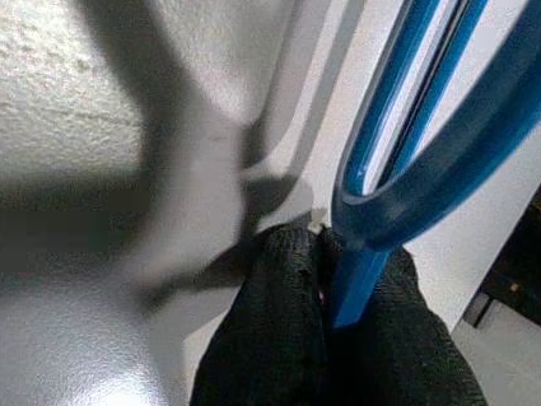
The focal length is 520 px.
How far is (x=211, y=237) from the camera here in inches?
3.62

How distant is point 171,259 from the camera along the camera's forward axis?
0.087 m

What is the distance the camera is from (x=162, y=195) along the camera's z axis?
0.079 meters

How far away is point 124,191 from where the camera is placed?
74 mm

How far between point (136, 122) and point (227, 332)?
3.5 cm

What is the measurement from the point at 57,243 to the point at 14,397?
26mm

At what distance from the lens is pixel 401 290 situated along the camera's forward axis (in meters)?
0.076

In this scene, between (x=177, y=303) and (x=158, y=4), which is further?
(x=177, y=303)

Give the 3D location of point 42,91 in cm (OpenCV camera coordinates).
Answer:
(-2.7, -1.3, 6.0)

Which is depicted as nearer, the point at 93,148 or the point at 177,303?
the point at 93,148

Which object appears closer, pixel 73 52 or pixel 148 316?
pixel 73 52

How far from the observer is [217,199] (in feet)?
0.292

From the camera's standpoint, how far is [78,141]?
65 millimetres

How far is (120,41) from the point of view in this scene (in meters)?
0.063

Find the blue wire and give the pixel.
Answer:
(472, 130)

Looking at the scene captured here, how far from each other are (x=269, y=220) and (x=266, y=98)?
27 millimetres

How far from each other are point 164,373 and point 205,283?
2.2 centimetres

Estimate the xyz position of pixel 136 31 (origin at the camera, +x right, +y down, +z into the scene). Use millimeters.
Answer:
(-17, -22, 64)
